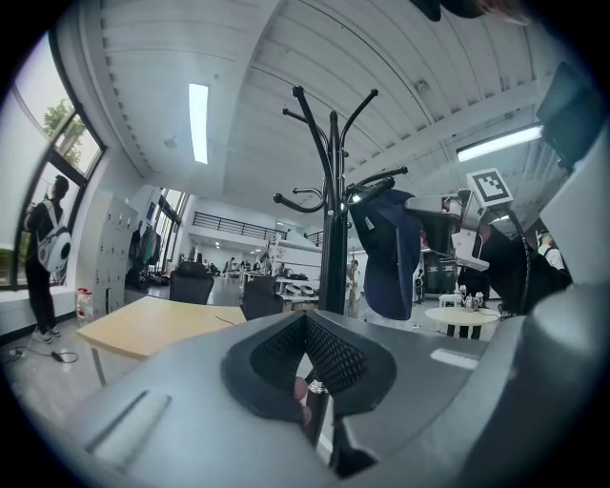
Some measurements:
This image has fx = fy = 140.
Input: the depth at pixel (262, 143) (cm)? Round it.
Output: Around 173 cm
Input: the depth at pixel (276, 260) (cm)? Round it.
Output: Around 293 cm
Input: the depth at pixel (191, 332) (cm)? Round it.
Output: Around 65 cm
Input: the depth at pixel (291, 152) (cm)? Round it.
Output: Around 188 cm
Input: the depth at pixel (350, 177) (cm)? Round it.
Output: Around 218 cm
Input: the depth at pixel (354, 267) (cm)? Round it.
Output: Around 222 cm
